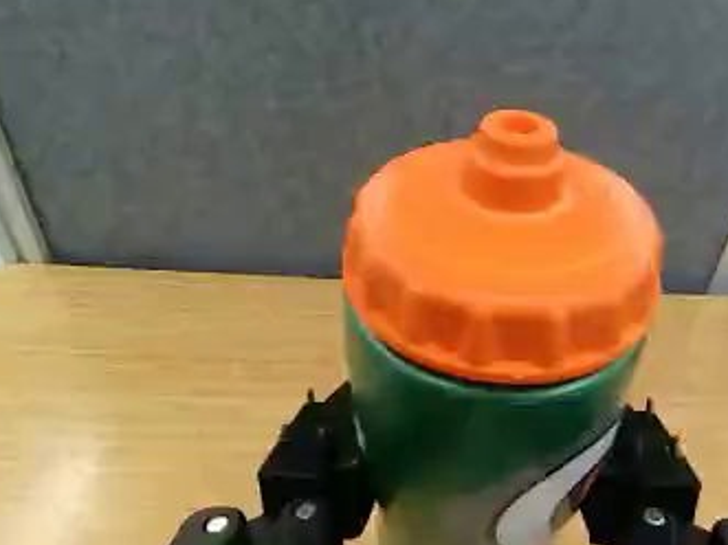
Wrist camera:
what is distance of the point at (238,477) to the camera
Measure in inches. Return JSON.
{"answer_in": 16.6}
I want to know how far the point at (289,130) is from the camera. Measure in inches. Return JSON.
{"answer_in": 23.2}
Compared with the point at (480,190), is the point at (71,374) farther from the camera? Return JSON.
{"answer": true}
